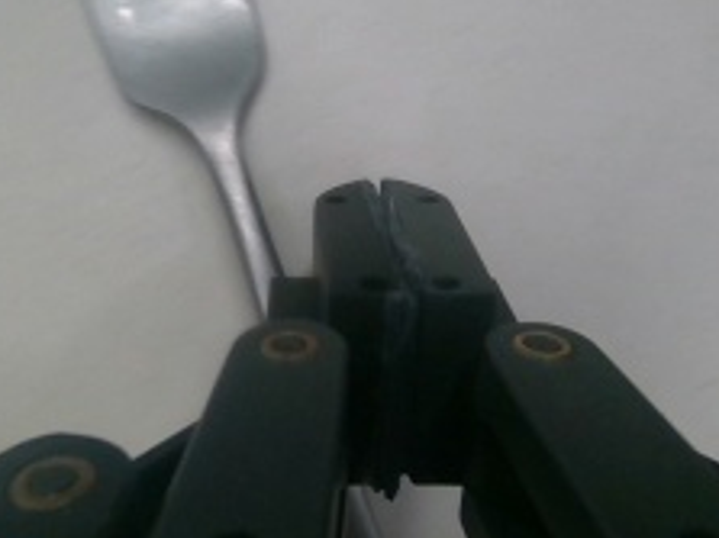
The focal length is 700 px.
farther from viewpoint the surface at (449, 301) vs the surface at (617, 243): the surface at (617, 243)
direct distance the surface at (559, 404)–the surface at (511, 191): 55 mm
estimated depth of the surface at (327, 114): 113 mm
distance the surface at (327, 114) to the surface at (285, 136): 8 mm
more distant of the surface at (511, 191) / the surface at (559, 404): the surface at (511, 191)
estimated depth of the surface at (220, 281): 108 mm
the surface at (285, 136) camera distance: 112 mm
